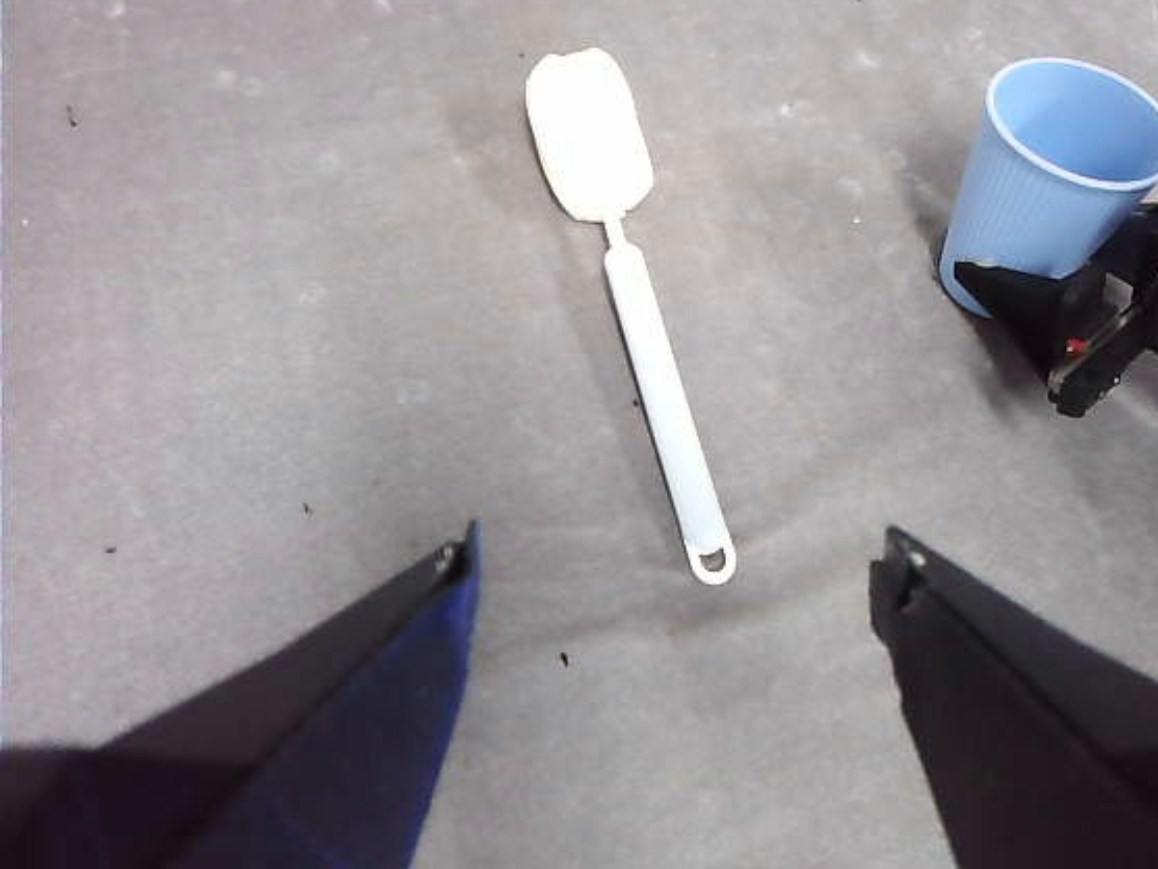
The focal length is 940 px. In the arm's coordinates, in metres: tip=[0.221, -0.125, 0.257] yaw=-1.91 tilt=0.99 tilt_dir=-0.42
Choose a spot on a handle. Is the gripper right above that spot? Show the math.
Handle: pixel (680, 454)
Spot straight below the gripper: (601, 861)
Offset right in the image: about 0.026 m
Offset up in the image: about 0.154 m
Image right, in the arm's axes = (cos(yaw), sin(yaw)) = (cos(-1.91), sin(-1.91)) = (-0.333, -0.943)
Image up, in the arm's axes = (-sin(yaw), cos(yaw)) = (0.943, -0.333)
Move = offset right * image right + offset up * image up = 0.026 * (-0.333, -0.943) + 0.154 * (0.943, -0.333) = (0.137, -0.076) m
Target = tip + move = (0.221, -0.125) + (0.137, -0.076) = (0.358, -0.201) m
Length of the move = sqrt(0.137^2 + (-0.076)^2) = 0.157 m
Lined up (within 0.02 m)? 0.157 >= 0.02, so no
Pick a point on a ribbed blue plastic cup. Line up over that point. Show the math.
Ribbed blue plastic cup: pixel (1073, 142)
Spot straight below the gripper: (601, 861)
Offset right in the image: about 0.205 m
Offset up in the image: about 0.294 m
Image right, in the arm's axes = (cos(yaw), sin(yaw)) = (cos(-1.91), sin(-1.91)) = (-0.333, -0.943)
Image up, in the arm's axes = (-sin(yaw), cos(yaw)) = (0.943, -0.333)
Move = offset right * image right + offset up * image up = 0.205 * (-0.333, -0.943) + 0.294 * (0.943, -0.333) = (0.209, -0.291) m
Target = tip + move = (0.221, -0.125) + (0.209, -0.291) = (0.430, -0.416) m
Length of the move = sqrt(0.209^2 + (-0.291)^2) = 0.358 m
Already lined up (within 0.02 m)? 0.358 >= 0.02, so no
